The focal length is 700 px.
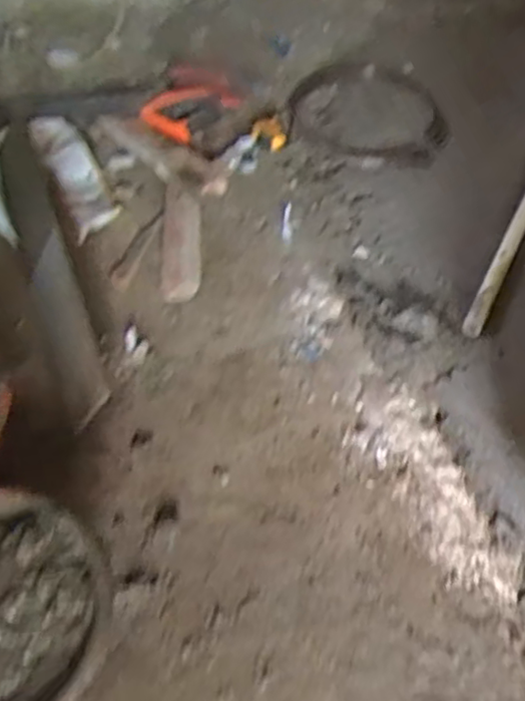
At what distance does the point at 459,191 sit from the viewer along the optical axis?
1.191 meters

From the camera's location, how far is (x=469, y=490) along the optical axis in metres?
0.865

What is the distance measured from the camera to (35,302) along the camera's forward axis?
983 mm

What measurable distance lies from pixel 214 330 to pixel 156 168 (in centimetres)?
31.9

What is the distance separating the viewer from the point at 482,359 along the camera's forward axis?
0.990 m

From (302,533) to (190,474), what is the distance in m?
0.152

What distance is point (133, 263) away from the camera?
1.033 m

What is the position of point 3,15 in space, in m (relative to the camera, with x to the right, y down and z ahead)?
(-0.524, -0.678, 1.392)

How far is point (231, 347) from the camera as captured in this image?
0.980 m

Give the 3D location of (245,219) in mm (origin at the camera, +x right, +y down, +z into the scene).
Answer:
(-27, -214, 1128)

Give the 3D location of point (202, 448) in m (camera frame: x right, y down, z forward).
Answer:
(-0.075, 0.124, 0.884)

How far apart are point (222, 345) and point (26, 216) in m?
0.375

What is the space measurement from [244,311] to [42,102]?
548 mm

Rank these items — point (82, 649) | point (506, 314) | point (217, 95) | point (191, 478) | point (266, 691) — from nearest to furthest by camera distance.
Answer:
point (82, 649)
point (266, 691)
point (191, 478)
point (506, 314)
point (217, 95)

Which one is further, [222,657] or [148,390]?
[148,390]

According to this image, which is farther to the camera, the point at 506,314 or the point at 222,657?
the point at 506,314

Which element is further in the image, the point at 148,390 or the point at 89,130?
the point at 89,130

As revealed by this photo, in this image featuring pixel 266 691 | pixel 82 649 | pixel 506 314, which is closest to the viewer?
pixel 82 649

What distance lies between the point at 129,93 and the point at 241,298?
481 millimetres

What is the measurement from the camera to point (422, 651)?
0.766m

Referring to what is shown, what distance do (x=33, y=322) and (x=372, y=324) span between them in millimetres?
477

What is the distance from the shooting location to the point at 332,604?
78.8 centimetres

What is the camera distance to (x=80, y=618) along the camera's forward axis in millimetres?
635
